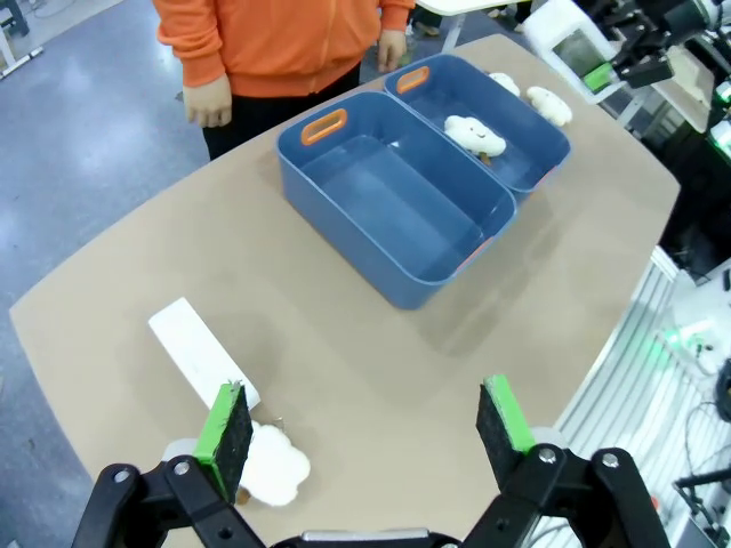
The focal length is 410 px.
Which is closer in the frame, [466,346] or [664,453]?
[466,346]

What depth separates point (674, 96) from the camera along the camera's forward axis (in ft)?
4.203

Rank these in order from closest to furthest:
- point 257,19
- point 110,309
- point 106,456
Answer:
1. point 106,456
2. point 110,309
3. point 257,19

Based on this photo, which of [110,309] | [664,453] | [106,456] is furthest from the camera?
[664,453]

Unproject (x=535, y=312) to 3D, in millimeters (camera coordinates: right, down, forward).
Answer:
(239, 45, 549)

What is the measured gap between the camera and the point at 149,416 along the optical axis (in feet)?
1.341

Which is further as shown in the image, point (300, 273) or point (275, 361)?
point (300, 273)

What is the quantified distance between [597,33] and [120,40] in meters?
2.536

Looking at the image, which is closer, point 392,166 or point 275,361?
point 275,361

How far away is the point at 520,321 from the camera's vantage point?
0.539 metres

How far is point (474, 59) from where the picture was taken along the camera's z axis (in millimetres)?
810

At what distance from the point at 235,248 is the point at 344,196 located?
0.543ft

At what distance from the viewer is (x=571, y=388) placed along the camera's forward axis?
0.508 meters

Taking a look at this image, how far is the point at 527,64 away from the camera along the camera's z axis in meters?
0.850

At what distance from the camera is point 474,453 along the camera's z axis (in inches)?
17.74

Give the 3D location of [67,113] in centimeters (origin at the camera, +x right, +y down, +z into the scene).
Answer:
(-146.5, -82.2, 154.7)

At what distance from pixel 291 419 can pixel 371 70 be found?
141.3cm

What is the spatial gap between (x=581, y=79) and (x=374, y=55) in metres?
1.343

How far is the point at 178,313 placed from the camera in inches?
15.62

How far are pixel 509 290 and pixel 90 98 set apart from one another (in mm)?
2104

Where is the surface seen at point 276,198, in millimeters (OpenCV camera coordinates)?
(-122, -114, 559)

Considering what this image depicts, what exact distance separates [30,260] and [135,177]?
55.2cm

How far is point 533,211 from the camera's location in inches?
24.83
